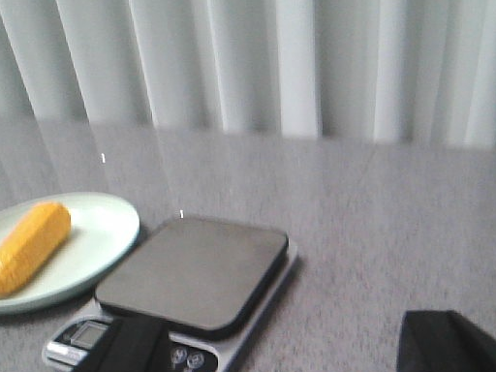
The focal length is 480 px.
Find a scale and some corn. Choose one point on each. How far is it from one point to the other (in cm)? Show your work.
Scale: at (208, 276), depth ≈ 41.5 cm
Corn: at (42, 230), depth ≈ 49.5 cm
Offset across the image ≈ 18.6 cm
Depth offset = 49.5 - 41.5 = 8.0 cm
Total distance = sqrt(offset across the image^2 + depth offset^2) = sqrt(18.6^2 + 8.0^2) = 20.2 cm
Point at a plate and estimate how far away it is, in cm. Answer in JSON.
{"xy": [105, 221], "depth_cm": 55.4}
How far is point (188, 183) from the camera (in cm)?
64.3
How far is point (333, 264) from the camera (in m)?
0.470
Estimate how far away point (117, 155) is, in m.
0.737
